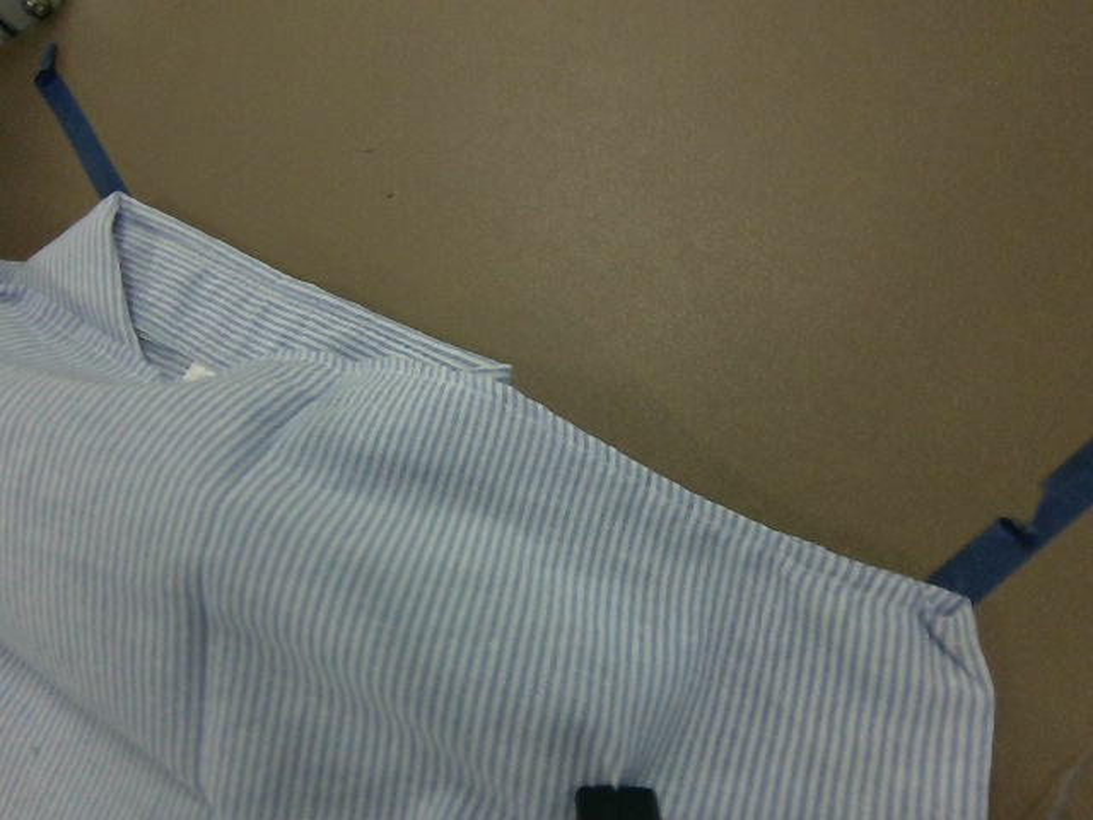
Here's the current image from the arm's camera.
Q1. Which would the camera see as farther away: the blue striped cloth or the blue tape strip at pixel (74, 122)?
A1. blue tape strip

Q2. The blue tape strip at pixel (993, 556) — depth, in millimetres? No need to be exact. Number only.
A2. 168

